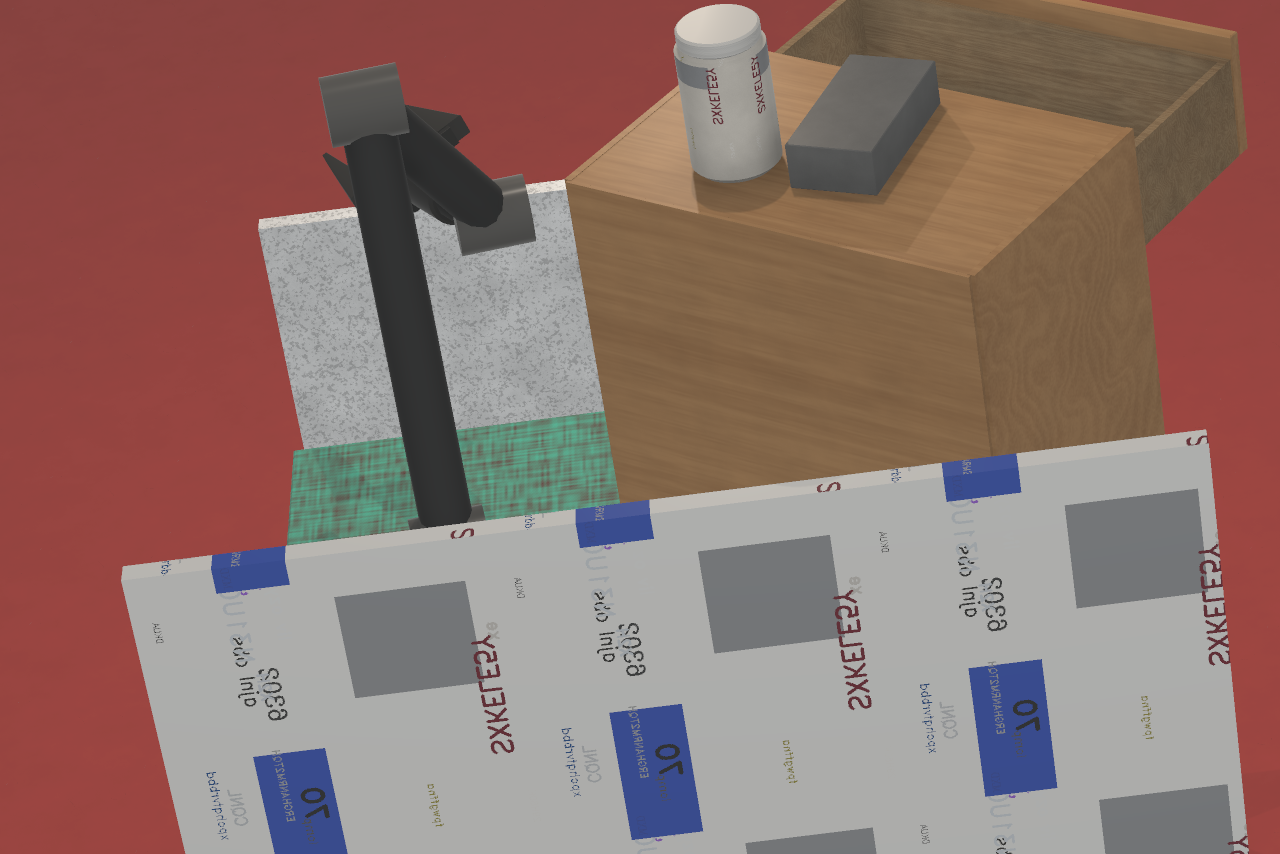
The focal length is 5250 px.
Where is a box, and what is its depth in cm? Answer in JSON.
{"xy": [862, 124], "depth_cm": 442.0}
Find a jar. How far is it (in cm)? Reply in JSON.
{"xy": [727, 93], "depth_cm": 440.0}
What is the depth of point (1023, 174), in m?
4.398
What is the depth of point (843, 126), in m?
4.421
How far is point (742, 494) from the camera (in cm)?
409.7
